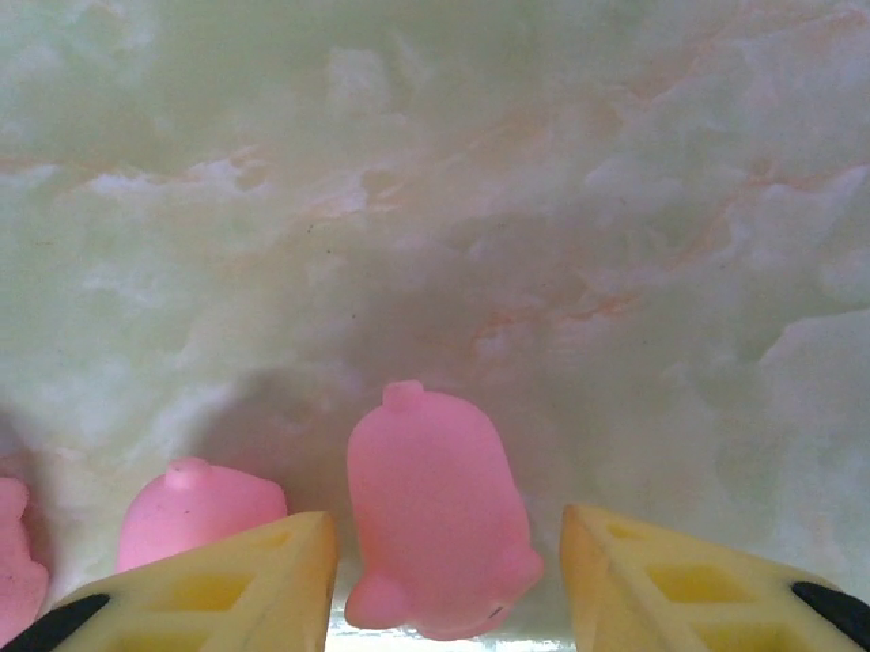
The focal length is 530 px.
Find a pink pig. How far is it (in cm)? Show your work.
Position in the image: (200, 503)
Edges: (122, 525), (260, 479)
Size in pixels = √((260 - 122)² + (525 - 479)²) = 145 px
Real size ≈ 2.5 cm
Distance = focal length · real size / size in pixels = 530 · 2.5 / 145 = 9.1 cm
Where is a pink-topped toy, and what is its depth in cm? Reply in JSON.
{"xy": [22, 576], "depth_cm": 10.7}
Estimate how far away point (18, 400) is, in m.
0.119
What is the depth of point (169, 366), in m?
0.117
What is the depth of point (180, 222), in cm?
11.8
